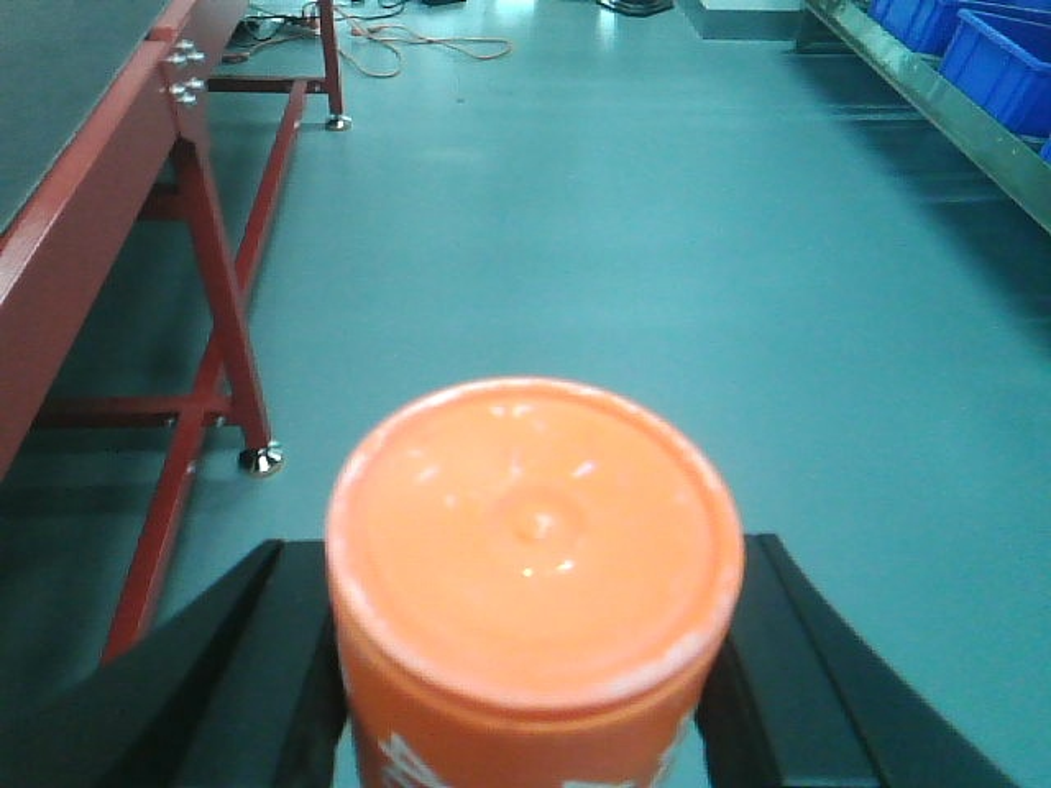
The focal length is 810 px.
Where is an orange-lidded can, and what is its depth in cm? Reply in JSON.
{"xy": [536, 524], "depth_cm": 10.0}
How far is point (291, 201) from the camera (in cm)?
207.5
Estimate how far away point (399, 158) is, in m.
2.249
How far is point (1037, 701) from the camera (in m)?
1.214
